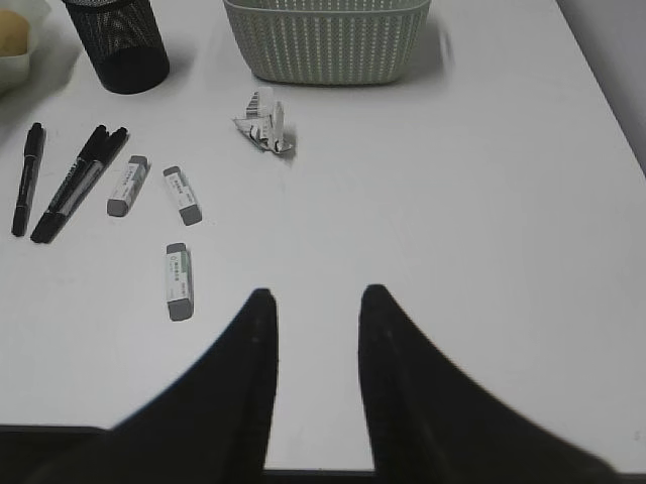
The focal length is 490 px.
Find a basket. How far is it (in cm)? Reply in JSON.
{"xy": [337, 42], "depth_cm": 45.8}
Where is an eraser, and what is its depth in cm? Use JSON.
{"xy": [178, 261], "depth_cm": 37.5}
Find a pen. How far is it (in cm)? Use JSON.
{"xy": [32, 151], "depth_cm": 45.3}
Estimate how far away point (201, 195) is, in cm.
42.6
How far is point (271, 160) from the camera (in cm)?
44.8
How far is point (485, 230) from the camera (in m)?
0.393
